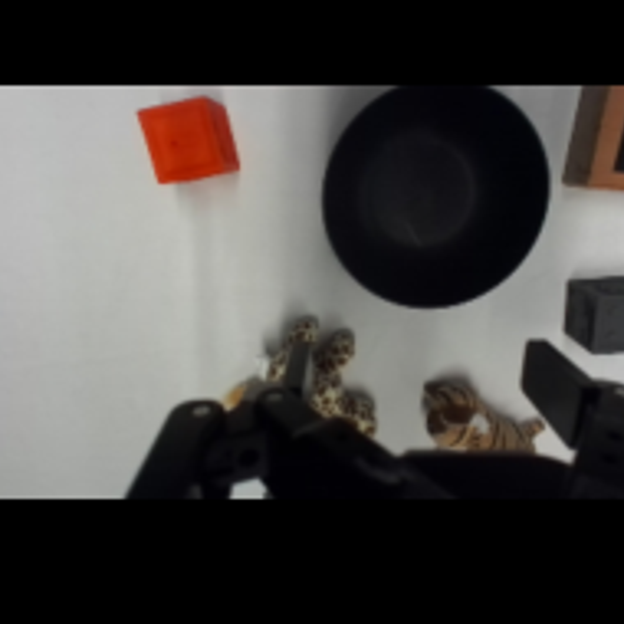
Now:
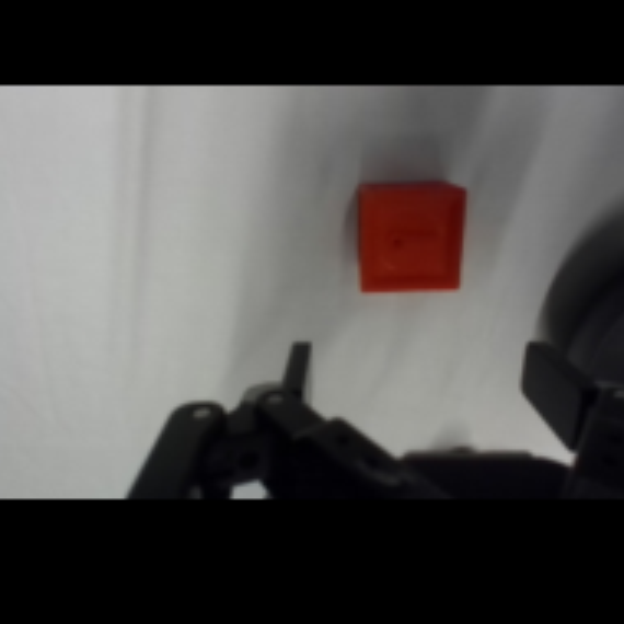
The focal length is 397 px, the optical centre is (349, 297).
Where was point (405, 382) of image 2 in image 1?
[246, 272]
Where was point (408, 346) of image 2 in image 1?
[240, 241]
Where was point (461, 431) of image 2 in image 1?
[301, 306]
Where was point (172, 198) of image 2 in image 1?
[42, 156]
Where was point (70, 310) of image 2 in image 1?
out of view
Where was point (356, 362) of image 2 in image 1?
[205, 262]
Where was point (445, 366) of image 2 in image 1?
[271, 252]
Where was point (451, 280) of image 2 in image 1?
[223, 167]
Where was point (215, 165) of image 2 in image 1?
[66, 126]
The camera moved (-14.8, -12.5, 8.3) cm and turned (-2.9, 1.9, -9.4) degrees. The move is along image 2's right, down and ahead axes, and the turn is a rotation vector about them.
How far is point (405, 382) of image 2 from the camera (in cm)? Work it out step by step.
In image 1: (246, 272)
Lens distortion: small
Corrected for the turn = (246, 272) rotated by (2.9, -1.9, 9.4) degrees = (238, 234)
Shift in x = 238 − 405 = -167 px
Pixels from centre = 238 − 349 = -111 px
Depth = (focal length × move right − pixels from centre × move ahead) ÷ shift = (397 × (-14.8) − (-111) × 8.3) ÷ (-167) = (-5875.6 − (-921.3)) ÷ (-167) = -4954.3 ÷ (-167) = 29.7 cm
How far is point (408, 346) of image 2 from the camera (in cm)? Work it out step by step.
In image 1: (240, 241)
Lens distortion: small
Corrected for the turn = (240, 241) rotated by (2.9, -1.9, 9.4) degrees = (237, 201)
Shift in x = 237 − 408 = -171 px
Pixels from centre = 237 − 349 = -112 px
Depth = (focal length × move right − pixels from centre × move ahead) ÷ shift = (397 × (-14.8) − (-112) × 8.3) ÷ (-171) = (-5875.6 − (-929.6)) ÷ (-171) = -4946 ÷ (-171) = 28.9 cm
